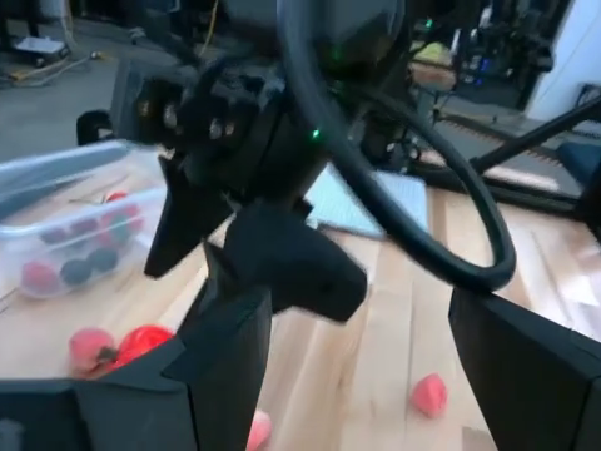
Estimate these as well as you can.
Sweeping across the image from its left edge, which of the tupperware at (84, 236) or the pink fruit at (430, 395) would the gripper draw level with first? the tupperware
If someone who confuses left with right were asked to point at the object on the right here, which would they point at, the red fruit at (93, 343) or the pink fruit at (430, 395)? the red fruit
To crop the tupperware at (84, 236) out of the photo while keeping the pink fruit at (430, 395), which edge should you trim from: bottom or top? top
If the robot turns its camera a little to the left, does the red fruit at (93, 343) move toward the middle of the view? yes
